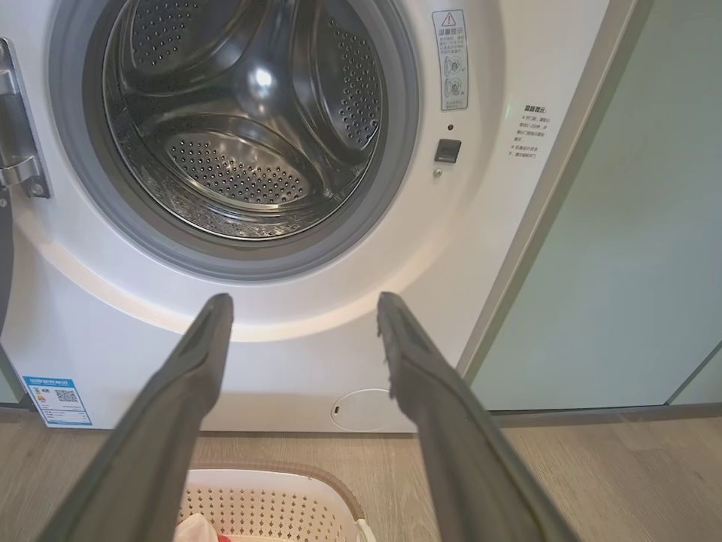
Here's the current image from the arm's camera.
Question: Work out how far the steel drum at 246,120 is from the camera's viewpoint.
Answer: It's 0.572 m away.

Question: Please compare the surface at 433,83 and the surface at 589,189 and say which is nearer to the camera.
Answer: That's the surface at 433,83.

Question: Checking: how far is the surface at 67,399 from my camera right now?
Answer: Somewhere near 0.476 m.

Question: Could you estimate how far the surface at 219,112 is from the camera?
Answer: Close to 0.563 m.

Question: Estimate depth: the surface at 10,75.
Answer: About 0.264 m.

Question: Camera-to-surface at 692,427 range?
Answer: Roughly 0.794 m from the viewpoint.

Question: Camera distance of the surface at 684,175?
Answer: 0.424 m or so.

